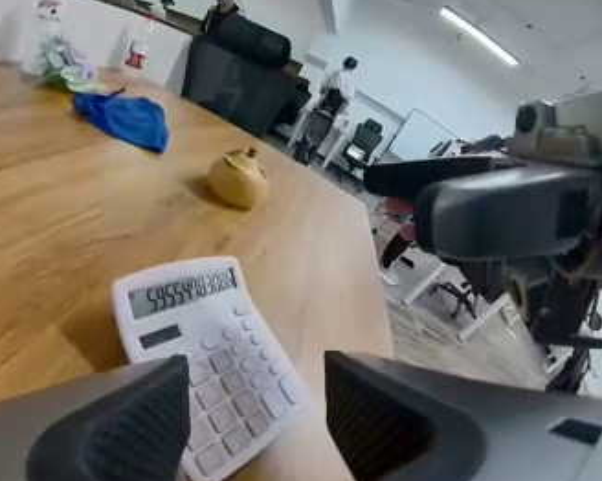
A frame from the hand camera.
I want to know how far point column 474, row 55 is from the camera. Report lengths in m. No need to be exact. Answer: Looks like 3.63 meters.
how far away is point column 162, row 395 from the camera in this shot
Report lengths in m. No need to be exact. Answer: Roughly 0.07 meters from the viewpoint.
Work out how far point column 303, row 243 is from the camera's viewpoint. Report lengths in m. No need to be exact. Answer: Close to 0.46 meters.
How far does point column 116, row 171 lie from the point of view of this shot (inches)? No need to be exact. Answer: It's 12 inches away.
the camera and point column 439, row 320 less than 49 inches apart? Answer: no
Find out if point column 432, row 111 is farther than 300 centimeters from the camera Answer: yes
